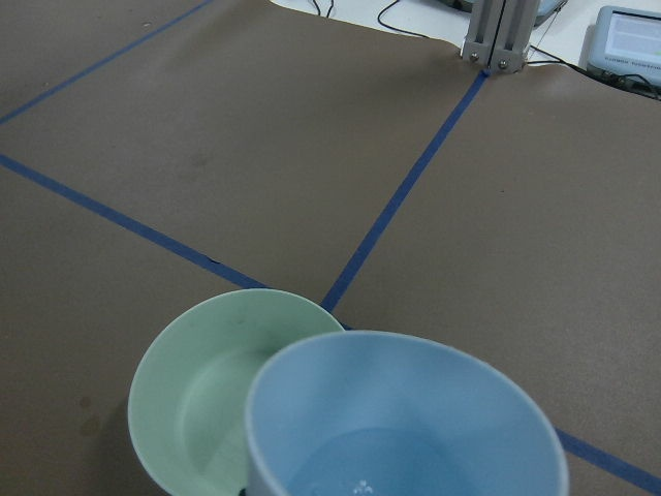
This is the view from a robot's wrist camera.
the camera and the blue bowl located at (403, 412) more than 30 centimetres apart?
No.
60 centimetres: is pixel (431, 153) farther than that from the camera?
No.
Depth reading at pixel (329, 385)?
15.8 centimetres.
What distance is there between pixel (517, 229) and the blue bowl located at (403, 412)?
25.7 centimetres.
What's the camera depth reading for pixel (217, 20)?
63.4 centimetres.
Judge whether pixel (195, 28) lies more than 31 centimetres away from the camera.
Yes.
